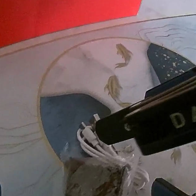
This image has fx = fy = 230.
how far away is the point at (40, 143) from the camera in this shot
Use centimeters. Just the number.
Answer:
20.0
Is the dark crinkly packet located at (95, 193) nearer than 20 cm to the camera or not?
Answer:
yep
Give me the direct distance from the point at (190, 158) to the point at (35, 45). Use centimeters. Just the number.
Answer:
22.6
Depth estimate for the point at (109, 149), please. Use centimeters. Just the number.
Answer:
19.9
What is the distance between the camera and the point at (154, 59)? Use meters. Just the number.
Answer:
0.313
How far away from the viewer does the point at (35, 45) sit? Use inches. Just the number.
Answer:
11.4
